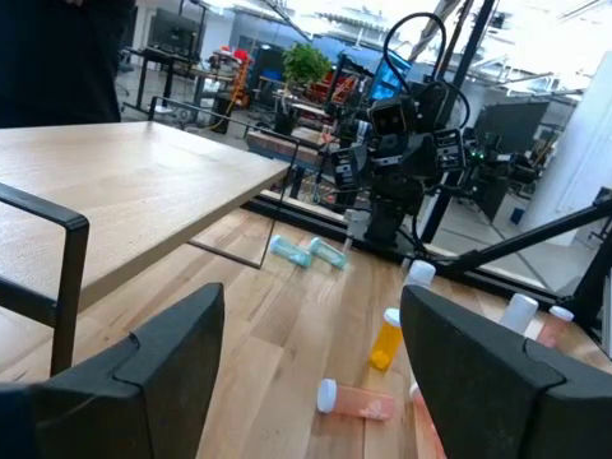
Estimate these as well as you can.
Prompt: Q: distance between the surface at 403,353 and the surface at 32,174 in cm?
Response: About 39.7 cm.

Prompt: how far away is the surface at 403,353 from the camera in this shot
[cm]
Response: About 46.8 cm.

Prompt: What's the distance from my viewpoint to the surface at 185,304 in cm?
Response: About 8.9 cm.

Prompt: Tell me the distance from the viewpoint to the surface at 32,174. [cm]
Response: About 24.4 cm.

